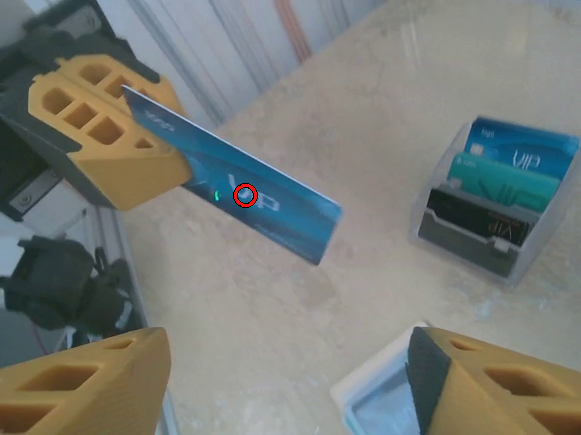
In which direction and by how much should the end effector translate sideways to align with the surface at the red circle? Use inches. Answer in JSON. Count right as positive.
{"right_in": -0.7}

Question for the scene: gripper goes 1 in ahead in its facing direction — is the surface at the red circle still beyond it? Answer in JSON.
{"value": true}

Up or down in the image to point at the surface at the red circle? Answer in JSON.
{"value": "up"}

